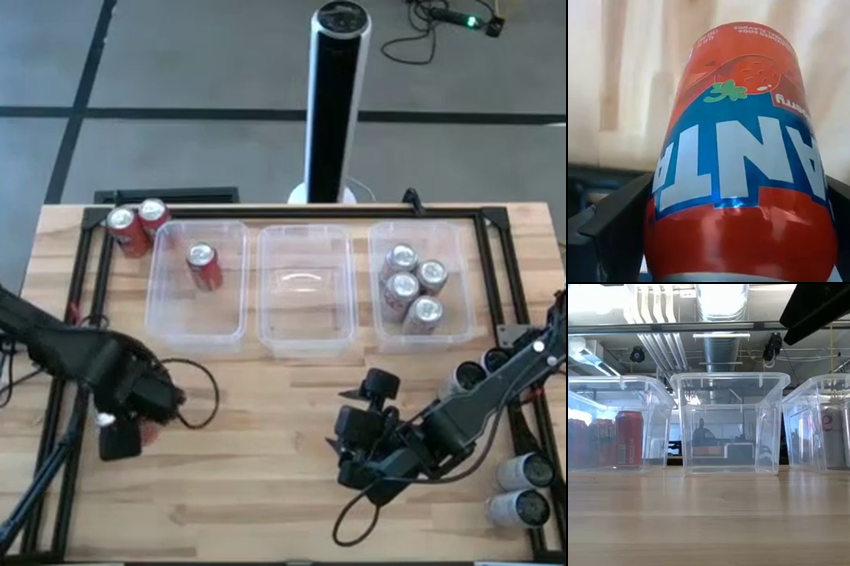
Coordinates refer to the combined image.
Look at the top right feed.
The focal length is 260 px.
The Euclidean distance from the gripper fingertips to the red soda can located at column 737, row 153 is 4.0 cm.
